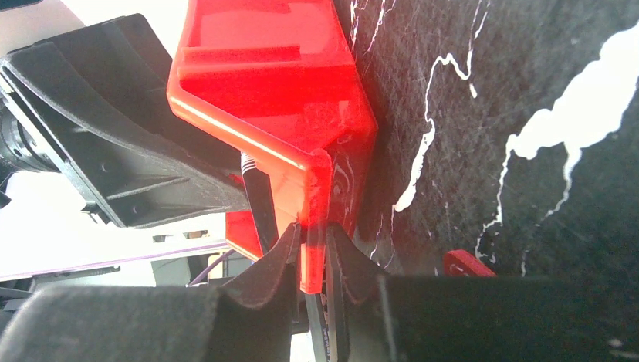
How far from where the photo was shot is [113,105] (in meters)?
0.175

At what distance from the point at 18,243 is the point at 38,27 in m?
0.790

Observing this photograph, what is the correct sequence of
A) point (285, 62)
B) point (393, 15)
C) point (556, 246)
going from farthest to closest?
point (285, 62), point (393, 15), point (556, 246)

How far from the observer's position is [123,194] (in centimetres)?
17.9

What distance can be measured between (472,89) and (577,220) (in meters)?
0.038

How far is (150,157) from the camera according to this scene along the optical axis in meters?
0.165

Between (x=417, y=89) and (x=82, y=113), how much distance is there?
148 mm

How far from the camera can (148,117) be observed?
0.187m

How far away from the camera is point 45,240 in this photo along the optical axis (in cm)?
73.5

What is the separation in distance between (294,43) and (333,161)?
6.2 centimetres

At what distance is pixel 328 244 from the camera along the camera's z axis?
0.384 ft

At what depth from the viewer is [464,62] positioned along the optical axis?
0.265ft

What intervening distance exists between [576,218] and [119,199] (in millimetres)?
200

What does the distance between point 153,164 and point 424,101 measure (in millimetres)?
141

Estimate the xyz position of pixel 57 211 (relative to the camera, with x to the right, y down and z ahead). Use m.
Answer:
(-0.592, 0.070, 0.745)

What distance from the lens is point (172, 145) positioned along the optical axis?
167 mm

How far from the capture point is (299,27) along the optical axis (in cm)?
16.8

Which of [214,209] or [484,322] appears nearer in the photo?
[484,322]

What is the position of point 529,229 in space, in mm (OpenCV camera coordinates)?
(42, 10, 66)

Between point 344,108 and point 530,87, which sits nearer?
point 530,87

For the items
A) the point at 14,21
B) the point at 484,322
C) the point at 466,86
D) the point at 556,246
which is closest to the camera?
the point at 484,322

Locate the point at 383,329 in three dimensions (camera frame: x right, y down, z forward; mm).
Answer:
(7, 15, 35)

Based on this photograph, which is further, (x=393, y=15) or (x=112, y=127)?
(x=112, y=127)
